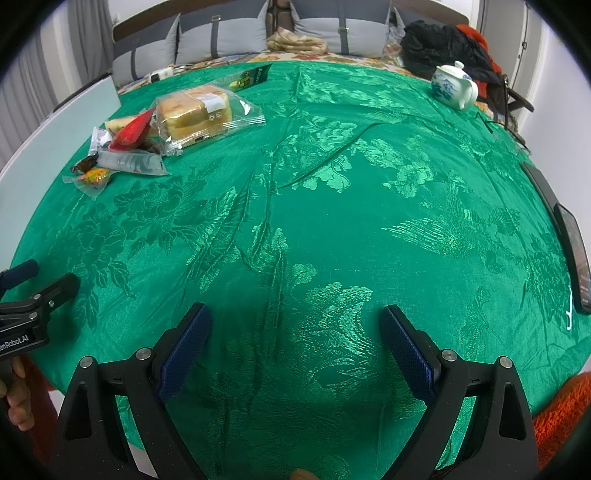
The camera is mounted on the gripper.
Check: point (163, 367) nearer than 29 mm to camera? Answer yes or no. -> No
What's the camera's distance to point (225, 223)? -> 151 mm
Measure point (225, 223) to point (214, 337), straight line. -> 76 mm
Point (289, 71) vs point (196, 350): is the first one nearer the camera? Answer yes or no. -> No
